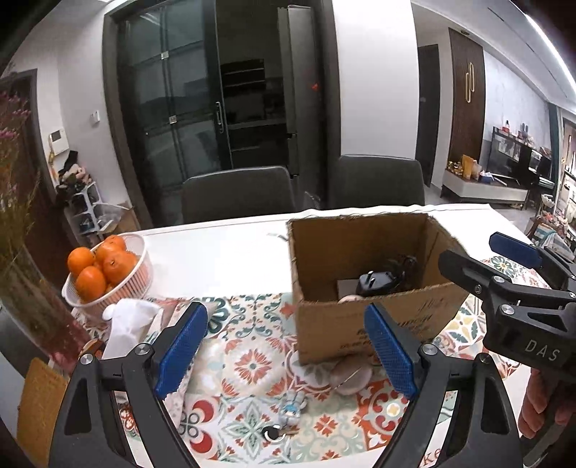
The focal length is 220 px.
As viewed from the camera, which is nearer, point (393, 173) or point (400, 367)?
point (400, 367)

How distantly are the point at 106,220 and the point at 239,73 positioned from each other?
1.868 metres

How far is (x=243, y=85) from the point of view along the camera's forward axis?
6.061 feet

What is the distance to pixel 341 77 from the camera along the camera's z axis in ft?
3.297

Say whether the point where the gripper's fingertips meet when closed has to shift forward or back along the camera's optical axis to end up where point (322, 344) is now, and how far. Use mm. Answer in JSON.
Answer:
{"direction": "forward", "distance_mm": 108}

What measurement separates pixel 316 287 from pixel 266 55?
234.1 cm

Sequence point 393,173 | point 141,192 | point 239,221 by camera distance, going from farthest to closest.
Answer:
1. point 141,192
2. point 393,173
3. point 239,221

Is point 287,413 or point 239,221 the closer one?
point 287,413

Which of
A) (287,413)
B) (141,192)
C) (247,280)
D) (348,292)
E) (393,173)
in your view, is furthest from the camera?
(141,192)

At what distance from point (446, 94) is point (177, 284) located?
310.3 centimetres

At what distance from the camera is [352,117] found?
1162 mm

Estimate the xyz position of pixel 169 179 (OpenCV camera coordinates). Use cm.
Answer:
(-86.3, -48.7, 142.5)

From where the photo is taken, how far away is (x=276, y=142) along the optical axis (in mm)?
2359

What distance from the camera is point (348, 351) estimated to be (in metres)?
0.258

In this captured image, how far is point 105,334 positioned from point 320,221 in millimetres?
451

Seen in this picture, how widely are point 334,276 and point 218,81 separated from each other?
136.6 cm

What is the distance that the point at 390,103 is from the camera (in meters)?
1.091

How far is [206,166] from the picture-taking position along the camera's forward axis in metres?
1.406

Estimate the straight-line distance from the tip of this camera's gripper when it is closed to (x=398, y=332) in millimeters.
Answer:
69

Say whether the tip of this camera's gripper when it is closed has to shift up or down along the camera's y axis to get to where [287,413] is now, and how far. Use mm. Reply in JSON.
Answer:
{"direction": "down", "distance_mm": 162}

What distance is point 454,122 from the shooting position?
1733 millimetres

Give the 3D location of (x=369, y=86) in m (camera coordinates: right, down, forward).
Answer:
(0.513, -0.971, 1.034)

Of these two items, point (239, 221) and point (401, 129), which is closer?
point (239, 221)

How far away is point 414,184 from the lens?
74.1cm

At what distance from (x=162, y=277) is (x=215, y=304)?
0.197 metres

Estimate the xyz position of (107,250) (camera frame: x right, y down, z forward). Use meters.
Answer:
(-0.355, 0.012, 0.337)

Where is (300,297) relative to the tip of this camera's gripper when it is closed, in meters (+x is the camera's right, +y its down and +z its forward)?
(0.014, 0.013, 0.065)
